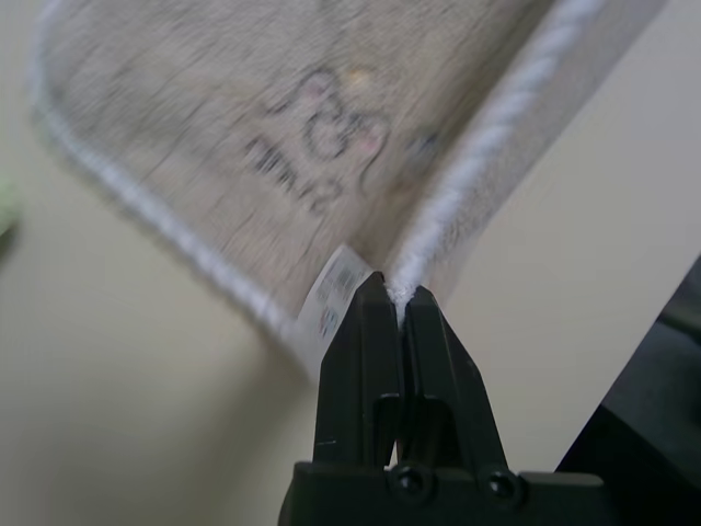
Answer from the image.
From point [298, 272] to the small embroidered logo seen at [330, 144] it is 0.053 m.
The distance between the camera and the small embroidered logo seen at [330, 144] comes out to 0.171 m.
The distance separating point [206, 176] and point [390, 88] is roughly 0.081 m.
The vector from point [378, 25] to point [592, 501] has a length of 0.165 m.
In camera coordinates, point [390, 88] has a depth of 0.168 m.
